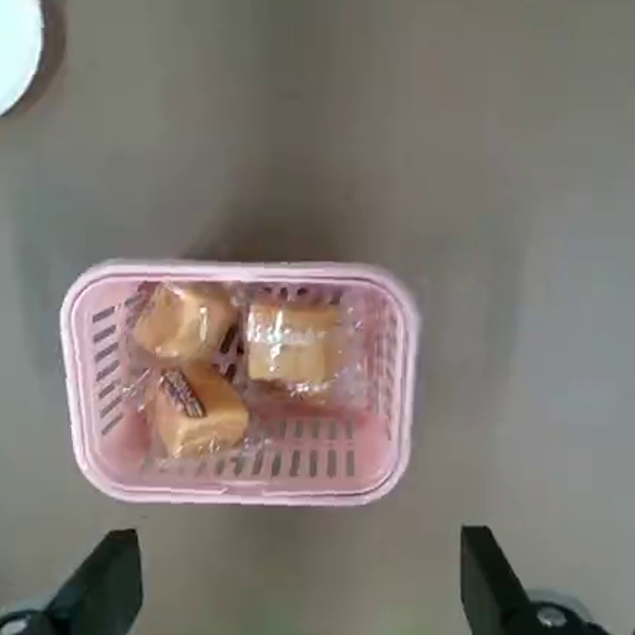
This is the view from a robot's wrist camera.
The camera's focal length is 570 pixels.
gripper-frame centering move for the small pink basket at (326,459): left: 0.2 cm, then down: 10.6 cm
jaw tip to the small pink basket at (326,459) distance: 38.1 cm
